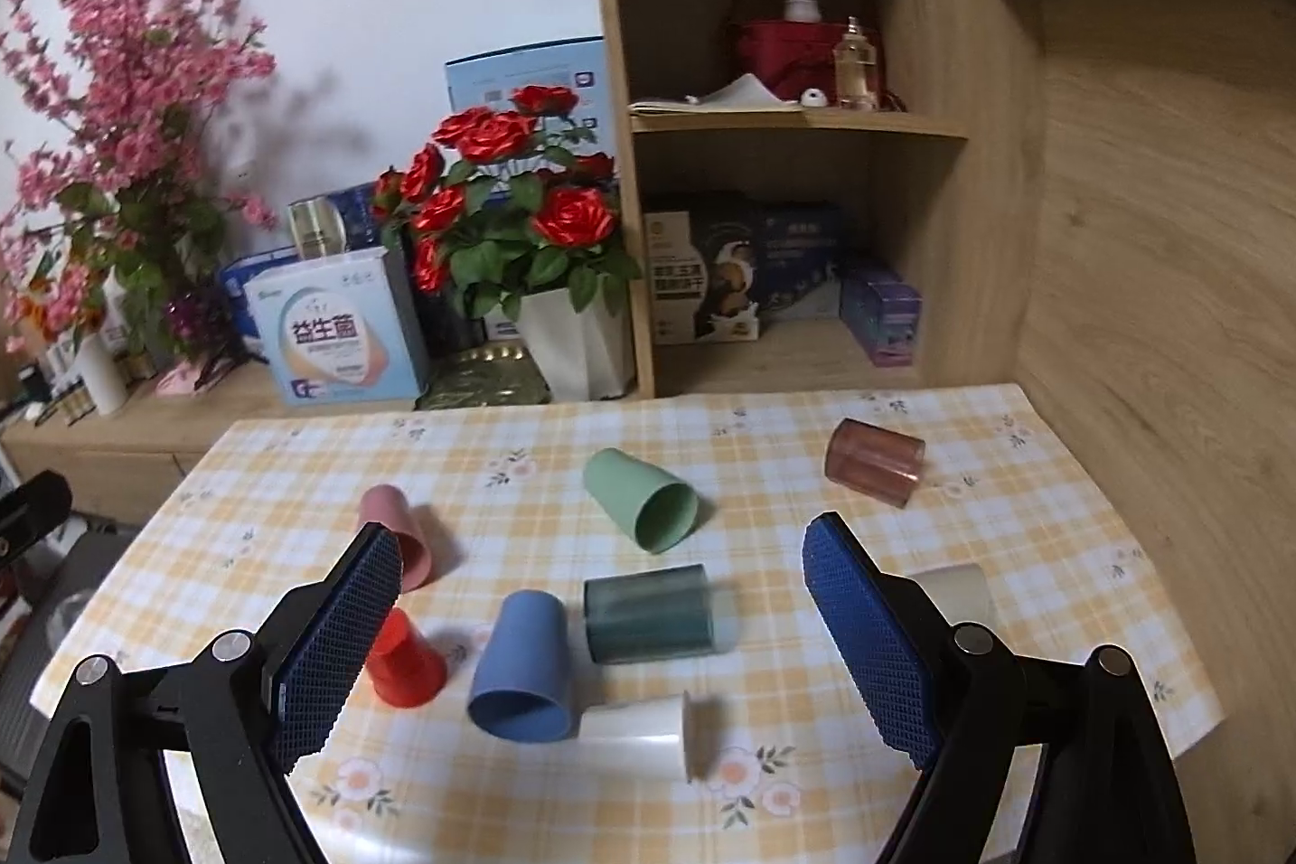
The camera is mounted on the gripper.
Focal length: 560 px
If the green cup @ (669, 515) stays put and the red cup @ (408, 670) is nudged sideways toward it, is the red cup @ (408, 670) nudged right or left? right
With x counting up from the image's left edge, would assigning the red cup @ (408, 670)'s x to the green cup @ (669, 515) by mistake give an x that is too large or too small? too small
